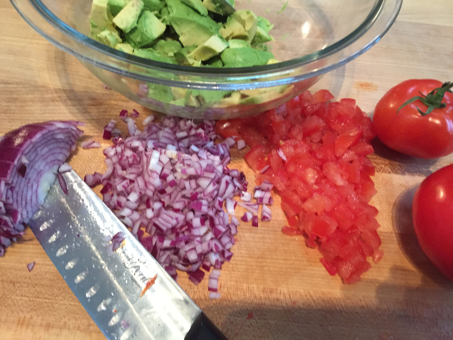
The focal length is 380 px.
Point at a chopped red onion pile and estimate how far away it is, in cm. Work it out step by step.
Location: (174, 193)
Edge pixels: (125, 110), (219, 296)
Span in the image = √((219 - 125)² + (296 - 110)²) = 208 px
Physical span ≈ 14.9 cm
Distance = focal length × physical span / span in the image = 380 × 14.9 / 208 = 27.2 cm
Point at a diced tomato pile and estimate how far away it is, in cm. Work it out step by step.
Location: (318, 175)
Edge pixels: (282, 104), (365, 270)
Span in the image = √((365 - 282)² + (270 - 104)²) = 186 px
Physical span ≈ 13.7 cm
Distance = focal length × physical span / span in the image = 380 × 13.7 / 186 = 28.0 cm
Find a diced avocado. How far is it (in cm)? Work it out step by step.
Location: (244, 57)
Edge pixels: (220, 57), (273, 56)
Span in the image = √((273 - 220)² + (57 - 56)²) = 53 px
Physical span ≈ 3.5 cm
Distance = focal length × physical span / span in the image = 380 × 3.5 / 53 = 25.1 cm
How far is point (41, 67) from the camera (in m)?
0.320
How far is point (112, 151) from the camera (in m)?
0.285
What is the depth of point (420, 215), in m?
0.265
